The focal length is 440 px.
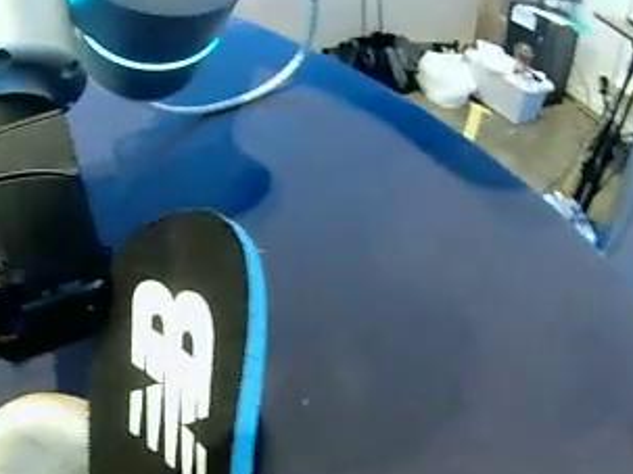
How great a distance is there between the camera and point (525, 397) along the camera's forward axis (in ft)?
0.814

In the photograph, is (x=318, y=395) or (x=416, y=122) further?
(x=416, y=122)

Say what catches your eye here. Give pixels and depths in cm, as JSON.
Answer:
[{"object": "insole", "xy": [174, 449], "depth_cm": 9.2}]

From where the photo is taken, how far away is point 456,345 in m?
0.271

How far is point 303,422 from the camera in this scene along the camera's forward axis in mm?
228

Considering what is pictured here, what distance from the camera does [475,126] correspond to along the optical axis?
203.2 centimetres

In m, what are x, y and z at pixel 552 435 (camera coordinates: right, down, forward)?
(0.158, 0.109, 0.231)

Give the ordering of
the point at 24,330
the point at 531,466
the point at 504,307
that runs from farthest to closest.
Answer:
the point at 504,307 > the point at 531,466 > the point at 24,330

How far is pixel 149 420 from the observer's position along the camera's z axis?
0.099 meters

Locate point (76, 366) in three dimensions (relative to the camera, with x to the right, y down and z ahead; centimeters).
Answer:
(-15.1, 8.0, 24.0)

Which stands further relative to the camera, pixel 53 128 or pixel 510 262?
pixel 510 262

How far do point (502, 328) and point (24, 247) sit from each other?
28.3 centimetres

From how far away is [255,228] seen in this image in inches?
13.10

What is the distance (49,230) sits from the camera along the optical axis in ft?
0.373

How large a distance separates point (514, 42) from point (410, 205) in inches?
90.88

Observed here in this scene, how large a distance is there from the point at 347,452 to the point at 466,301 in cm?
13.7

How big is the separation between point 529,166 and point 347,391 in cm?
193.9

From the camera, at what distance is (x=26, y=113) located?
0.450 feet
